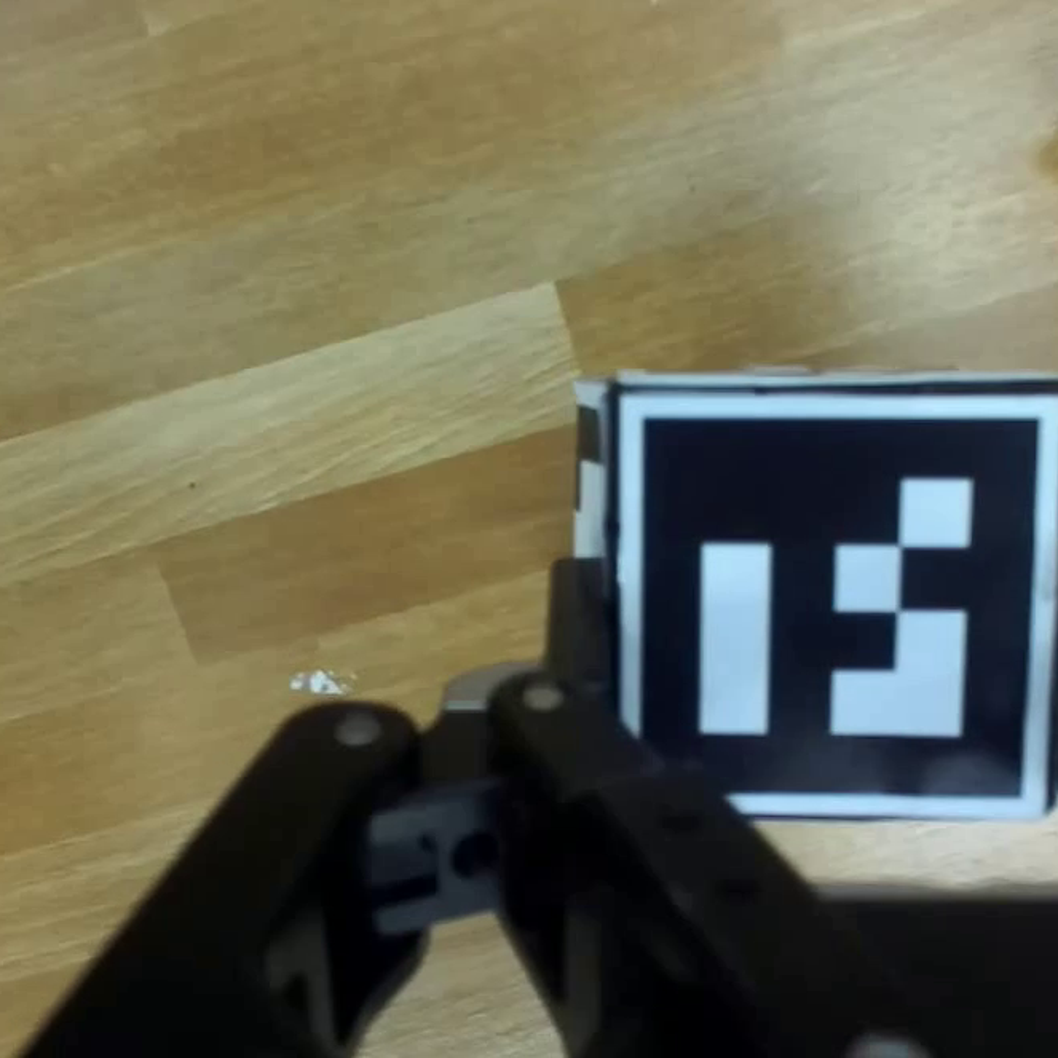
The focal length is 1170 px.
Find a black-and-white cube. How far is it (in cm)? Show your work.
Pixel: (825, 525)
Opposite edges: (825, 377), (825, 816)
Apparent size = 816 - 377 = 439 px
Real size ≈ 5.6 cm
Depth = focal length * real size / apparent size = 1170 * 5.6 / 439 = 14.9 cm
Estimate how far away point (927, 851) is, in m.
0.241
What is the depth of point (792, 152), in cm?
21.8
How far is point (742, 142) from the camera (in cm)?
21.8
